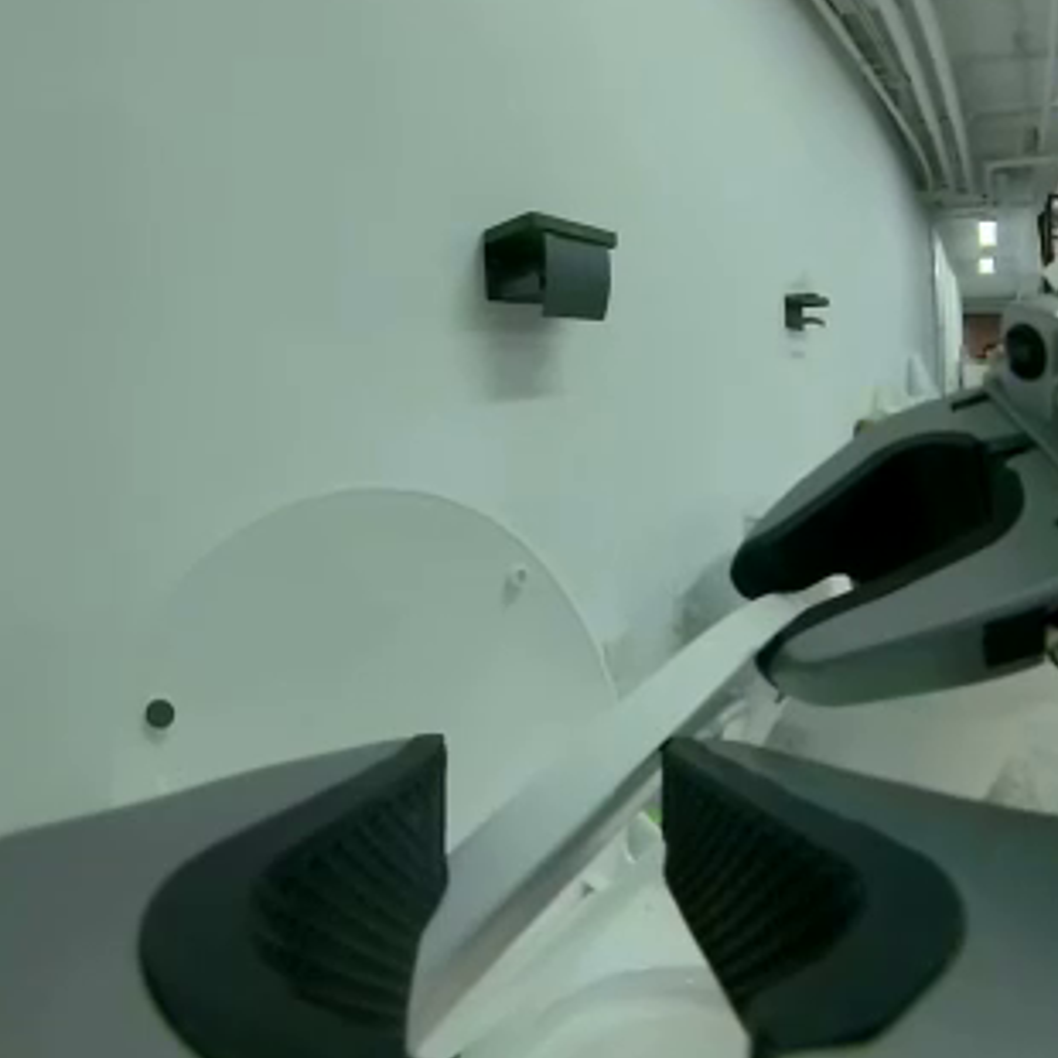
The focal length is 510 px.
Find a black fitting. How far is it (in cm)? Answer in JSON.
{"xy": [544, 261], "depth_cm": 63.6}
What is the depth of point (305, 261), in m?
0.518
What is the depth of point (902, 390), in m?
2.792
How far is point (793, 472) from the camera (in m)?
1.580
